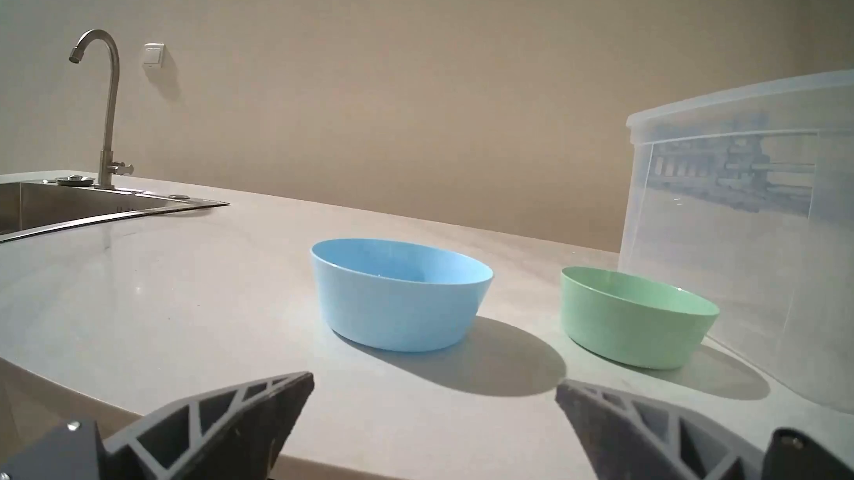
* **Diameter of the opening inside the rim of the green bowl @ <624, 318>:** 0.113 m
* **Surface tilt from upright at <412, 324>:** 13 deg
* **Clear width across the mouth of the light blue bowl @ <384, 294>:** 0.112 m
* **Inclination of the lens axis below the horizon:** 9 deg
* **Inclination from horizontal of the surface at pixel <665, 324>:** 77 deg
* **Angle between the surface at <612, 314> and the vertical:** 16 deg
